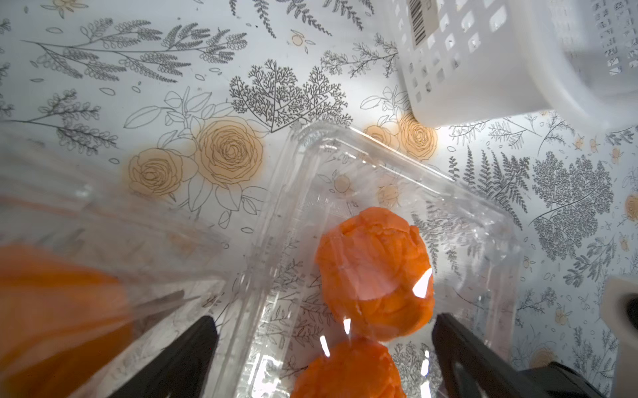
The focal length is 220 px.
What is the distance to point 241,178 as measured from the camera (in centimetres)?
14.1

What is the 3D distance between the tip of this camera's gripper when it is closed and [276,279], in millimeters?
55

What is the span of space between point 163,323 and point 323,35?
20.3cm

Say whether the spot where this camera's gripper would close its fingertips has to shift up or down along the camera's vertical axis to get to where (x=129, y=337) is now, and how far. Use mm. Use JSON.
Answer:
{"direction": "down", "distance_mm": 18}

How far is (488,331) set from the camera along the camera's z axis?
19.1 cm

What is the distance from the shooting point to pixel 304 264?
14.8cm

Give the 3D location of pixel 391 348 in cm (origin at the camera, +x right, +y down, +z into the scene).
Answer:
(5.0, 10.2, 16.2)

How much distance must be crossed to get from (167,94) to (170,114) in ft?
0.039

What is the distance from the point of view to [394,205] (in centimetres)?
17.3

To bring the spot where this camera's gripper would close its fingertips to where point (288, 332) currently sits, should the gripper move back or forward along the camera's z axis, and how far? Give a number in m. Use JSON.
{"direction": "forward", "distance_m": 0.046}

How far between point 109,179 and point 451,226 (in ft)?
0.770

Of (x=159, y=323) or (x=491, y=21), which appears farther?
(x=159, y=323)

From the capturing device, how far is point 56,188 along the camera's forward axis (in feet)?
0.372

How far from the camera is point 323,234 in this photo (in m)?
0.154

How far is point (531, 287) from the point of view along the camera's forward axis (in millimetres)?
212

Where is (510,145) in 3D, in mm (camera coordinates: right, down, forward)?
(185, -48, 220)

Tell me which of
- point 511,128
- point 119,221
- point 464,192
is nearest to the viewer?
point 119,221

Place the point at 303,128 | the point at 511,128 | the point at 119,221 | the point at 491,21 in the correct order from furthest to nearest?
the point at 511,128, the point at 303,128, the point at 119,221, the point at 491,21

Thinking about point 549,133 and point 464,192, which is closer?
point 464,192

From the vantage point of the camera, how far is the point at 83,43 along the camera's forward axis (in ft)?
0.400

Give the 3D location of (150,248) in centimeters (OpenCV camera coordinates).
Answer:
(-9.5, 2.6, 12.3)

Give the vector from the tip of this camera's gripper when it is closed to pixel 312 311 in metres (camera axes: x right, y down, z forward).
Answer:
(-0.006, 0.020, 0.052)

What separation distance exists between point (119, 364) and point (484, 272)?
25.9 cm

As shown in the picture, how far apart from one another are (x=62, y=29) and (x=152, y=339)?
162mm

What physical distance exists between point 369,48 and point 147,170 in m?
0.175

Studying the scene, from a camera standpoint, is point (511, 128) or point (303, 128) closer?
point (303, 128)

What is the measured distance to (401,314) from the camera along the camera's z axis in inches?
4.69
